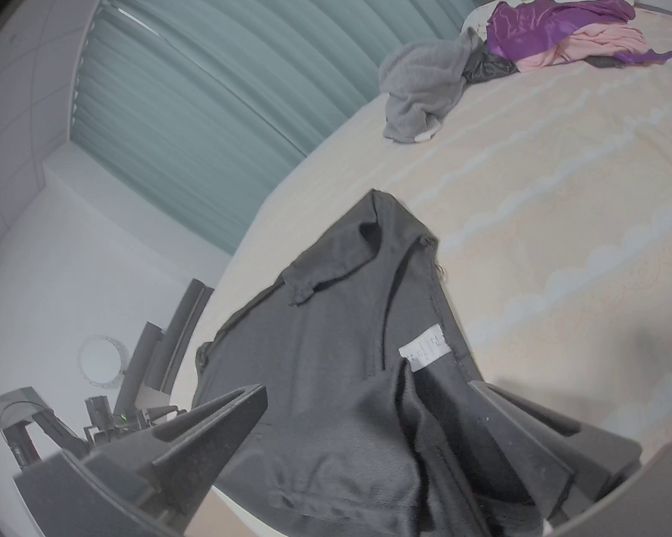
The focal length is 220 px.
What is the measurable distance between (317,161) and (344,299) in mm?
795

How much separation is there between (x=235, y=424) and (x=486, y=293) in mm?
146

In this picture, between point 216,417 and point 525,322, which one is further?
point 525,322

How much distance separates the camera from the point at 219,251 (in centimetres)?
252.6

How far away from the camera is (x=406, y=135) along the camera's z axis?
0.291 metres

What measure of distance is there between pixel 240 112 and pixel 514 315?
1881 mm

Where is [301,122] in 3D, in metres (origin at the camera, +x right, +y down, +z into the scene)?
(-0.256, -1.015, 1.383)

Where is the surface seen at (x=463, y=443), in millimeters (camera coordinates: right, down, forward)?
(61, 87, 78)

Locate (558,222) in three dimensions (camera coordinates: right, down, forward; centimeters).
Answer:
(13.9, -3.2, 9.6)

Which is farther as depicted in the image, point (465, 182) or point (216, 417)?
point (465, 182)

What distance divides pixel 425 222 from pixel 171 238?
272.6cm

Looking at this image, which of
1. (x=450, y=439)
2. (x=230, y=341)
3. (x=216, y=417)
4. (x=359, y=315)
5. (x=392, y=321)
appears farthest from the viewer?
(x=230, y=341)

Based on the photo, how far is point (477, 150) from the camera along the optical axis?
187mm

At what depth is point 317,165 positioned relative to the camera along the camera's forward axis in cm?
79.5

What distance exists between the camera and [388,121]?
1.074 ft

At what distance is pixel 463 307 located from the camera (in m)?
0.125

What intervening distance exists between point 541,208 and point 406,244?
0.351 ft

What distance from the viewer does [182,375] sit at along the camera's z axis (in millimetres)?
713

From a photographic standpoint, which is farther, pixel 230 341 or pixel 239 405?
pixel 230 341

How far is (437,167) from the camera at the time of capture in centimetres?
22.3

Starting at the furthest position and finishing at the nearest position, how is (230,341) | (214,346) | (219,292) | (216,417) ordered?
1. (219,292)
2. (214,346)
3. (230,341)
4. (216,417)

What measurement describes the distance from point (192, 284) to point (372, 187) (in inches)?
95.60

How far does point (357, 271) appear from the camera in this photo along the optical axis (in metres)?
0.222
